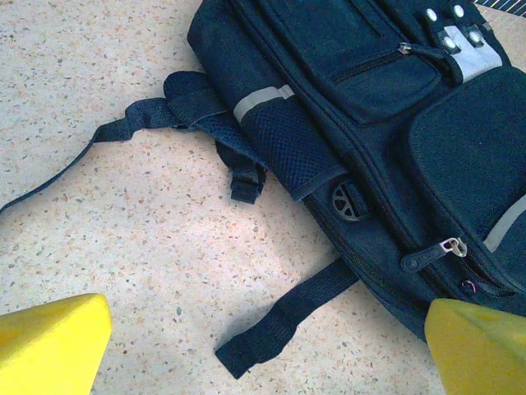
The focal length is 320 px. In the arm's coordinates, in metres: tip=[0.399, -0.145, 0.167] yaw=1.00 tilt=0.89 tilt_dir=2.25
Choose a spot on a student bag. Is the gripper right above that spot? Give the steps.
Student bag: pixel (394, 123)
Where the gripper would land: (190, 315)
Gap right in the image ≈ 0.134 m
Gap up in the image ≈ 0.142 m
Image right, in the arm's axes = (cos(yaw), sin(yaw)) = (cos(1.00), sin(1.00)) = (0.540, 0.841)
Image up, in the arm's axes = (-sin(yaw), cos(yaw)) = (-0.841, 0.540)
Move = gap right * image right + gap up * image up = 0.134 * (0.540, 0.841) + 0.142 * (-0.841, 0.540) = (-0.047, 0.189) m
New position = tip + move = (0.399, -0.145) + (-0.047, 0.189) = (0.352, 0.044) m
Length of the move = sqrt((-0.047)^2 + 0.189^2) = 0.195 m
Lined up (within 0.02 m)? 0.195 >= 0.02, so no
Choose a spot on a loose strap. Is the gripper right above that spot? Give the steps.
Loose strap: pixel (283, 325)
Where the gripper would land: (190, 315)
Gap right in the image ≈ 0.067 m
Gap up in the image ≈ -0.006 m
Image right, in the arm's axes = (cos(yaw), sin(yaw)) = (cos(1.00), sin(1.00)) = (0.540, 0.841)
Image up, in the arm's axes = (-sin(yaw), cos(yaw)) = (-0.841, 0.540)
Move = gap right * image right + gap up * image up = 0.067 * (0.540, 0.841) + (-0.006) * (-0.841, 0.540) = (0.041, 0.053) m
New position = tip + move = (0.399, -0.145) + (0.041, 0.053) = (0.440, -0.092) m
Length of the move = sqrt(0.041^2 + 0.053^2) = 0.067 m
Lined up (within 0.02 m)? 0.067 >= 0.02, so no
